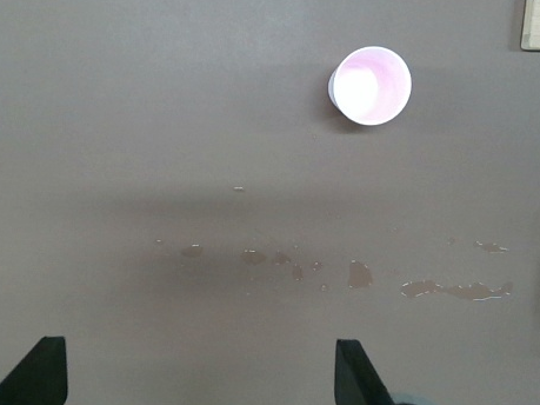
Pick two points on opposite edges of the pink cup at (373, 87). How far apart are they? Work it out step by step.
Real size ≈ 8.8 cm
Edges: (344, 58), (399, 113)
Apparent size = √((399 - 344)² + (113 - 58)²) = 78 px
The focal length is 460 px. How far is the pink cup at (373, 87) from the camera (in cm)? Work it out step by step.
Depth = focal length · real size / apparent size = 460 · 8.8 / 78 = 51.9 cm
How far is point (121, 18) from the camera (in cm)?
51.3
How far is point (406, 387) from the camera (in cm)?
59.3
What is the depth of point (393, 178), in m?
0.55
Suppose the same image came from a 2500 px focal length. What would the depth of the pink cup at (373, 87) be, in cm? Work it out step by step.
Depth = focal length · real size / apparent size = 2500 · 8.8 / 78 = 282.1 cm
